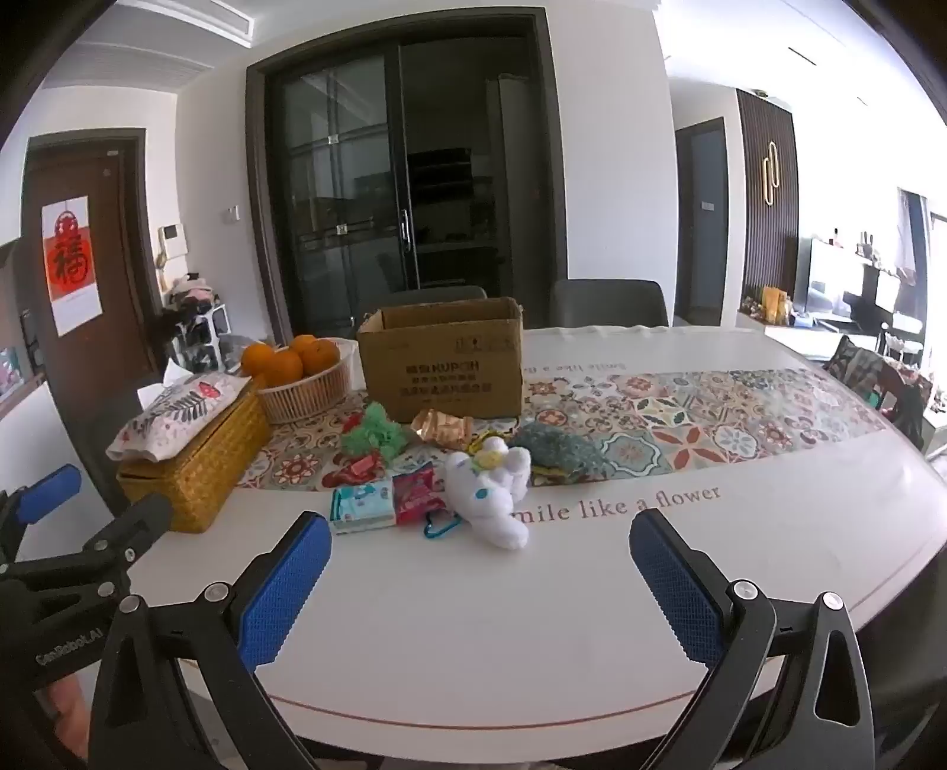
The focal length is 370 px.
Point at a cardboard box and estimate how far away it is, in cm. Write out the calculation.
Pixel: (445, 356)
Edges: (362, 364), (521, 356)
Size in the image = sqrt((521 - 362)^2 + (364 - 356)^2) = 159 px
True size ≈ 22.4 cm
Depth = focal length * true size / size in the image = 370 * 22.4 / 159 = 52.1 cm
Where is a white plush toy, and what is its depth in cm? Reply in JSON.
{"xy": [485, 485], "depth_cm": 35.0}
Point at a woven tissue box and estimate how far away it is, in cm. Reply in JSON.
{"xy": [202, 477], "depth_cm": 36.4}
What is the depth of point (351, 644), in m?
0.250
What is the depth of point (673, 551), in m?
0.081
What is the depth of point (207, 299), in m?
1.511
